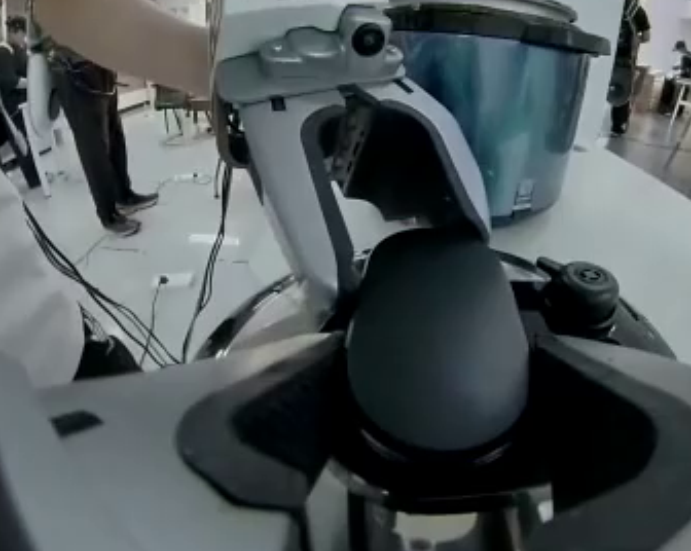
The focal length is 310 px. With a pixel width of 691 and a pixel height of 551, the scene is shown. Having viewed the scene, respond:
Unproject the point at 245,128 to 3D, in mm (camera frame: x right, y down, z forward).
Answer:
(-43, -56, 119)

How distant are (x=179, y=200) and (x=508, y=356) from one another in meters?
2.515

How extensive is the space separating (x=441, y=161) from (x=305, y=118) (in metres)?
0.065

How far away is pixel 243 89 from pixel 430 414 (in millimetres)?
135

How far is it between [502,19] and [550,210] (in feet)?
0.778

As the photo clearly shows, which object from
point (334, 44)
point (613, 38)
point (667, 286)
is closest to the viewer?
point (334, 44)

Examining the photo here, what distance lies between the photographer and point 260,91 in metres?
0.120

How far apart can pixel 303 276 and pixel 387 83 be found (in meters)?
0.109

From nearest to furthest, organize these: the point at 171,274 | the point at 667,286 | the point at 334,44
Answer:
the point at 334,44 → the point at 667,286 → the point at 171,274

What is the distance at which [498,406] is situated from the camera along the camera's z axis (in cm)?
7.0

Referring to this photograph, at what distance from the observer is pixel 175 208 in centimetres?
211.0

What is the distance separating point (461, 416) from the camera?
70 millimetres

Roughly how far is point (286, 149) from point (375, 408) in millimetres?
96

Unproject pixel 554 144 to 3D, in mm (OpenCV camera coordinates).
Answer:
(182, -110, 215)

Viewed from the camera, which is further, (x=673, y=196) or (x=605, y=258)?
(x=673, y=196)

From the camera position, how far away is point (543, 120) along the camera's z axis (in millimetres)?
196

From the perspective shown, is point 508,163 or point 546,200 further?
point 546,200

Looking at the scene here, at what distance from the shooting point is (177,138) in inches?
137.70

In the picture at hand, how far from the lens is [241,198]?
2.193 metres

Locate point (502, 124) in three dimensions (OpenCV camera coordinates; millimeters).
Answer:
(120, -116, 201)

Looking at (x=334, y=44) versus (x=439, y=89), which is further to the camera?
(x=439, y=89)

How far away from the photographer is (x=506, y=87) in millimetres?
182

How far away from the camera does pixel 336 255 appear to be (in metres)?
0.112
